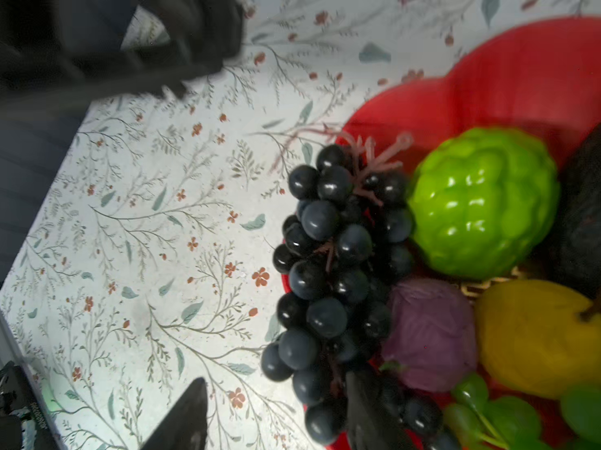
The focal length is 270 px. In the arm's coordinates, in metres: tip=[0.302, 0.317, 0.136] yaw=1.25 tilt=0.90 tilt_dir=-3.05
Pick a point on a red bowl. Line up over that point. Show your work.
Red bowl: pixel (560, 72)
Where the gripper would land: (313, 380)
Offset right in the picture ≈ 0.134 m
Offset up in the picture ≈ 0.142 m
Picture right, in the arm's axes = (cos(yaw), sin(yaw)) = (cos(1.25), sin(1.25)) = (0.315, 0.949)
Picture up, in the arm's axes = (-sin(yaw), cos(yaw)) = (-0.949, 0.315)
Move = offset right × picture right + offset up × picture up = 0.134 × (0.315, 0.949) + 0.142 × (-0.949, 0.315) = (-0.093, 0.172) m
Goal = tip + move = (0.302, 0.317) + (-0.093, 0.172) = (0.209, 0.489) m
Length of the move = √((-0.093)² + 0.172²) = 0.196 m
Lined up before moving (within 0.02 m)? 0.196 ≥ 0.02, so no
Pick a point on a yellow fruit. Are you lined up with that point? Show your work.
Yellow fruit: pixel (544, 351)
Where the gripper would land: (313, 380)
Offset right in the picture ≈ 0.093 m
Offset up in the picture ≈ 0.011 m
Picture right, in the arm's axes = (cos(yaw), sin(yaw)) = (cos(1.25), sin(1.25)) = (0.315, 0.949)
Picture up, in the arm's axes = (-sin(yaw), cos(yaw)) = (-0.949, 0.315)
Move = offset right × picture right + offset up × picture up = 0.093 × (0.315, 0.949) + 0.011 × (-0.949, 0.315) = (0.019, 0.092) m
Goal = tip + move = (0.302, 0.317) + (0.019, 0.092) = (0.321, 0.409) m
Length of the move = √(0.019² + 0.092²) = 0.094 m
Lined up (within 0.02 m)? 0.094 ≥ 0.02, so no
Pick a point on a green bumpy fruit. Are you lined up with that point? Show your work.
Green bumpy fruit: pixel (484, 194)
Where the gripper would land: (313, 380)
Offset right in the picture ≈ 0.082 m
Offset up in the picture ≈ 0.073 m
Picture right, in the arm's axes = (cos(yaw), sin(yaw)) = (cos(1.25), sin(1.25)) = (0.315, 0.949)
Picture up, in the arm's axes = (-sin(yaw), cos(yaw)) = (-0.949, 0.315)
Move = offset right × picture right + offset up × picture up = 0.082 × (0.315, 0.949) + 0.073 × (-0.949, 0.315) = (-0.043, 0.101) m
Goal = tip + move = (0.302, 0.317) + (-0.043, 0.101) = (0.259, 0.418) m
Length of the move = √((-0.043)² + 0.101²) = 0.110 m
Lined up (within 0.02 m)? 0.110 ≥ 0.02, so no
